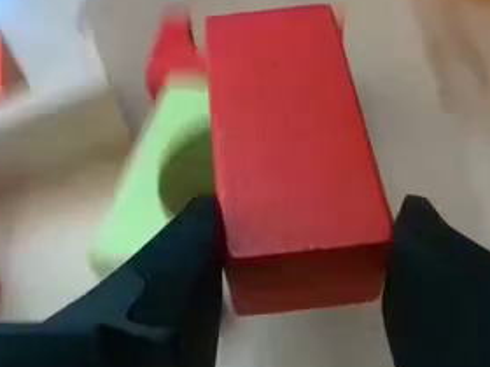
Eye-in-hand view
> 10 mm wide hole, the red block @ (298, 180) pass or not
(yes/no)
no
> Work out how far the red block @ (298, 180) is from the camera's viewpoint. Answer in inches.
4.0 in
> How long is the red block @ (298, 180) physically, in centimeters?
6.4 cm
